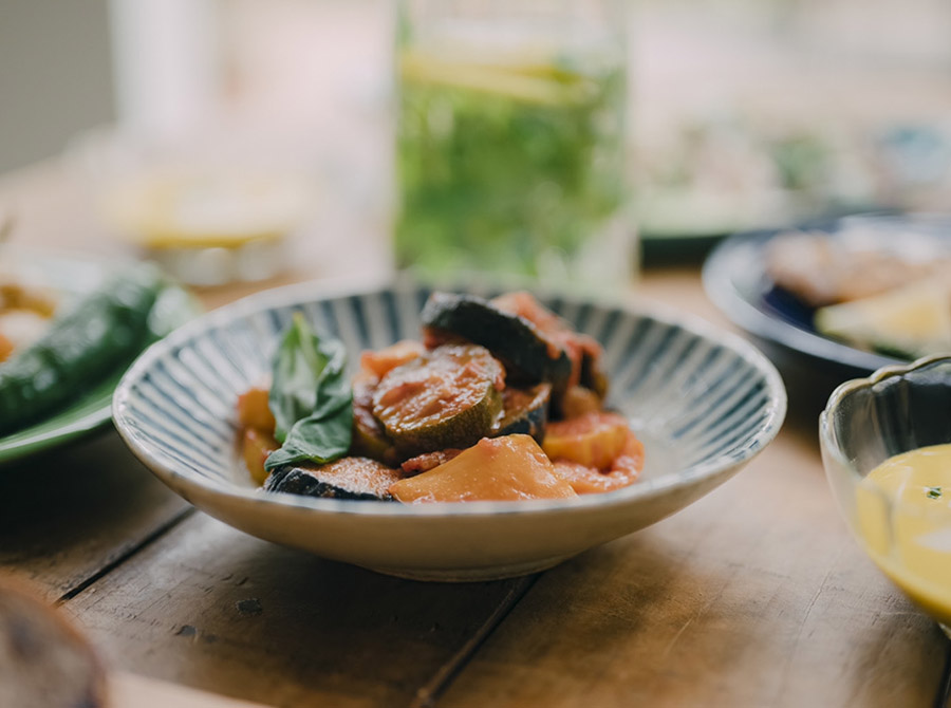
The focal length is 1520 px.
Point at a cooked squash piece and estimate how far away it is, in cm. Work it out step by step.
Location: (487, 476)
Opposite edges: (390, 486), (551, 467)
Span in the image = sqrt((551 - 390)^2 + (486 - 467)^2) = 162 px
Actual span ≈ 4.4 cm
Depth = focal length * actual span / span in the image = 1520 * 4.4 / 162 = 41.3 cm
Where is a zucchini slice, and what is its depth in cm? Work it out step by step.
Location: (499, 337)
Opposite edges: (427, 300), (571, 373)
Span in the image = sqrt((571 - 427)^2 + (373 - 300)^2) = 161 px
Actual span ≈ 4.9 cm
Depth = focal length * actual span / span in the image = 1520 * 4.9 / 161 = 46.3 cm
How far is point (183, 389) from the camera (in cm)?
48.4
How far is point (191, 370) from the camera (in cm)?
49.8
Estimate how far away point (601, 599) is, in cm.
43.2
